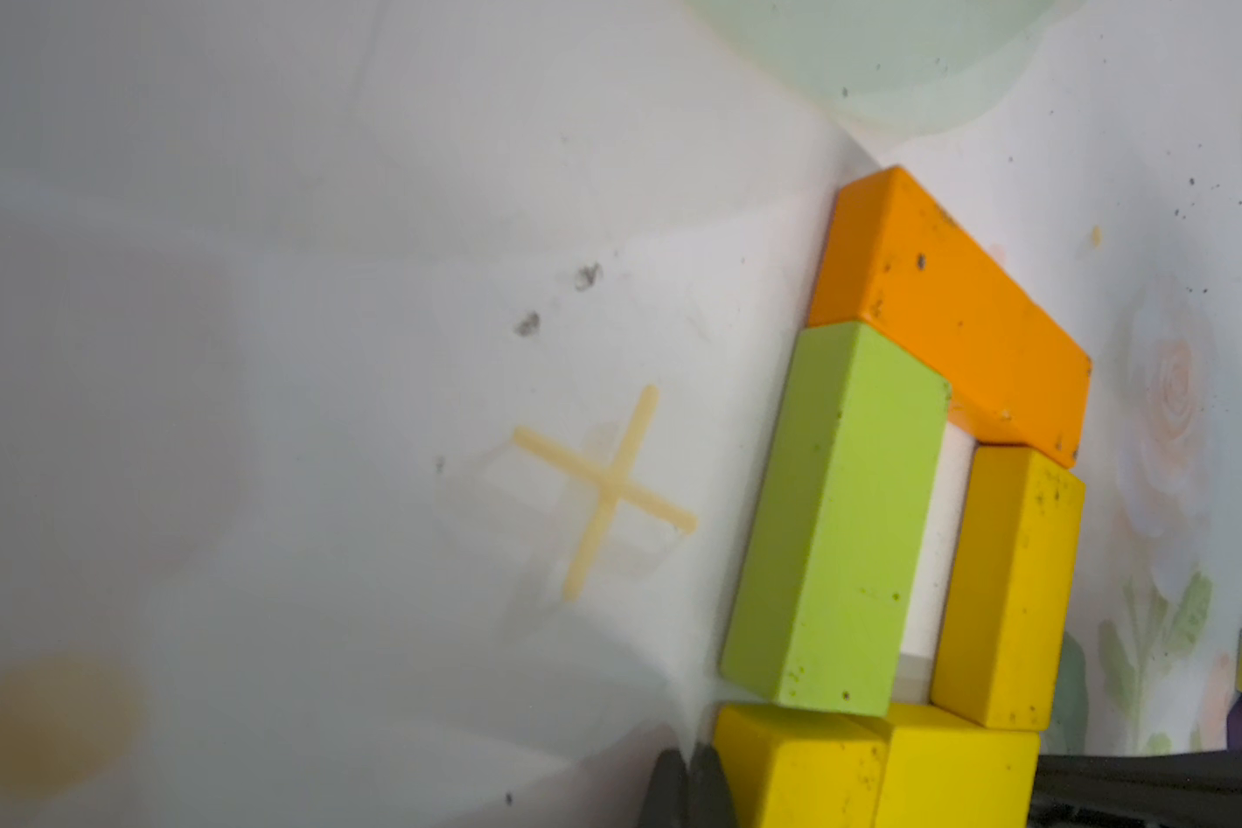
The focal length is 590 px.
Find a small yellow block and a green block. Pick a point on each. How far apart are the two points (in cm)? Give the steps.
Small yellow block: pixel (802, 761), depth ≈ 9.6 cm
Green block: pixel (813, 637), depth ≈ 9.5 cm
Offset in the image plane ≈ 1.9 cm
Depth offset = 9.6 - 9.5 = 0.1 cm
Straight-line distance = √(offset in the image plane² + depth offset²) = √(1.9² + 0.1²) = 1.9 cm
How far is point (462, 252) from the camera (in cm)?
7.5
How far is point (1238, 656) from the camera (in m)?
0.29
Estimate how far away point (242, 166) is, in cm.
6.2
